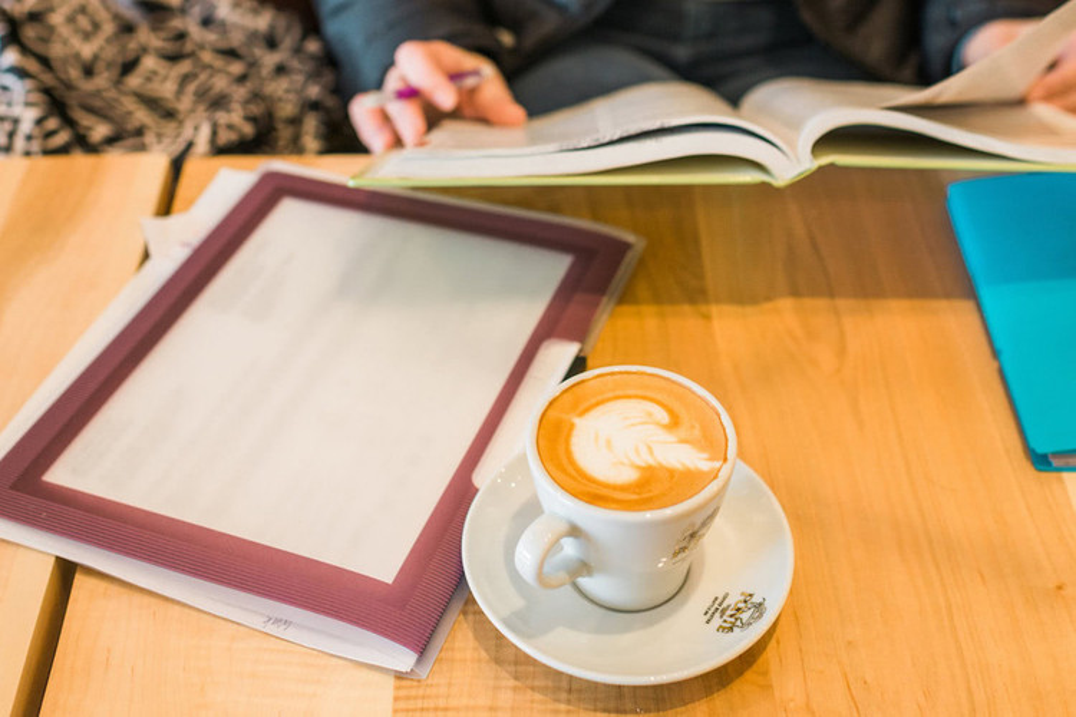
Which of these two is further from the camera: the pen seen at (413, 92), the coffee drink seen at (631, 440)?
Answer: the pen
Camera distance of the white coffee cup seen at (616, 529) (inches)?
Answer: 19.4 in
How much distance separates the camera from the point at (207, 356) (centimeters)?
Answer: 66.2 cm
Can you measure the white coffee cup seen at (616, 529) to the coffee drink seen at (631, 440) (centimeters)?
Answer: 4.4 cm
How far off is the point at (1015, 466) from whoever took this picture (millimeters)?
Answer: 603 mm
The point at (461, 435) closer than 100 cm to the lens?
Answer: yes
